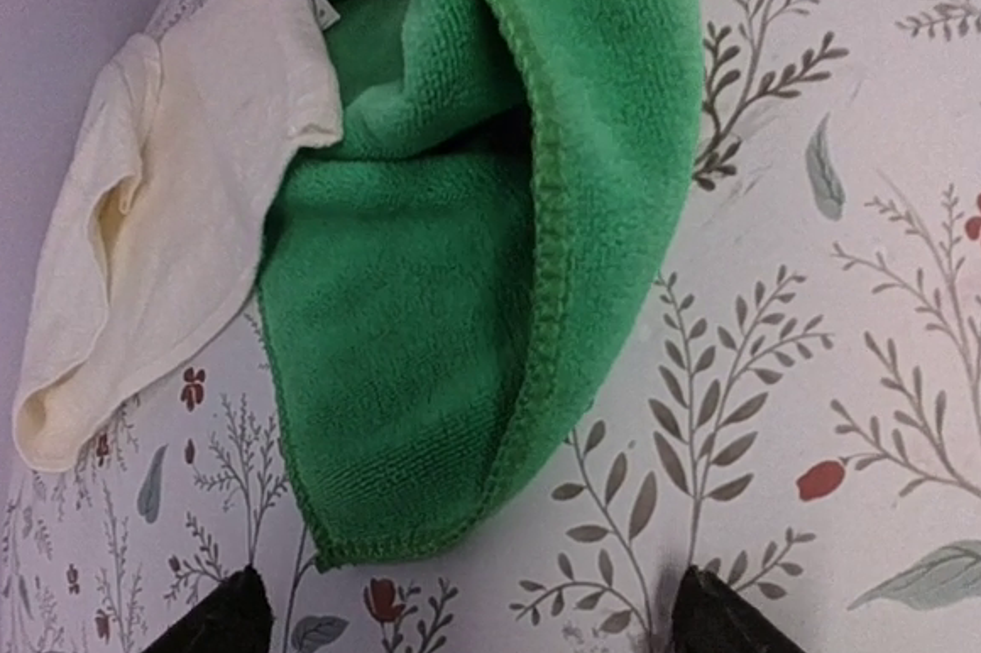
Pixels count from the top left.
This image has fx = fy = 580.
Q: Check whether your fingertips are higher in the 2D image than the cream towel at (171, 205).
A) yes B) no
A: B
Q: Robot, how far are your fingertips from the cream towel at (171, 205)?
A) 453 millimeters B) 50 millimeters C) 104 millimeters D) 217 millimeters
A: D
